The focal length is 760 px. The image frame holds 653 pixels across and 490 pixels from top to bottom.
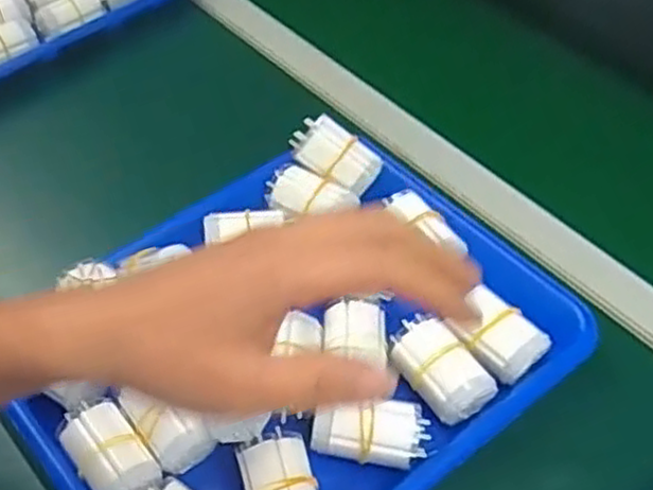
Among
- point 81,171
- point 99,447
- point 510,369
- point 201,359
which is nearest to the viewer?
point 201,359

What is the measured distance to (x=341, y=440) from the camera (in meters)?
0.44

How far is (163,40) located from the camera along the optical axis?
696mm

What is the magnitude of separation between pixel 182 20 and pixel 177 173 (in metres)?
0.14

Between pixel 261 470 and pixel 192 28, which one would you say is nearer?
pixel 261 470

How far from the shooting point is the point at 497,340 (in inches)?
19.29

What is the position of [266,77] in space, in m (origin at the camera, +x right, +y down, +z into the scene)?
(-0.056, -0.150, 0.693)

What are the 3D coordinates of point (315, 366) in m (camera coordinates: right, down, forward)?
(-0.005, 0.046, 0.291)

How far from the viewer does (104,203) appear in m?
0.73

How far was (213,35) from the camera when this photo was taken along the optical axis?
717 millimetres

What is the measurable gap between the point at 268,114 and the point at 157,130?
10.3cm

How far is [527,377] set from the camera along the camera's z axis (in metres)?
0.49

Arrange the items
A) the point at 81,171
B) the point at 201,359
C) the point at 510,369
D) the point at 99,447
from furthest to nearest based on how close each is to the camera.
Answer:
the point at 81,171, the point at 510,369, the point at 99,447, the point at 201,359

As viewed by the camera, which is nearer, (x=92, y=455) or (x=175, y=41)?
(x=92, y=455)

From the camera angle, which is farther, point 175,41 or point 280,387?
point 175,41

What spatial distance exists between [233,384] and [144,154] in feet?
1.49

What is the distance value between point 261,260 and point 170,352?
0.161 feet

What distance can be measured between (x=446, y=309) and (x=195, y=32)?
18.93 inches

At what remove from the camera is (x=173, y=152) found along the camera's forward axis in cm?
70.7

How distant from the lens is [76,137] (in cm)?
66.3

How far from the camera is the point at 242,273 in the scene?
28.5 centimetres

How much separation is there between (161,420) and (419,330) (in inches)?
6.64

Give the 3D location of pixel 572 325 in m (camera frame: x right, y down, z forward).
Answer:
(0.150, 0.051, 0.509)
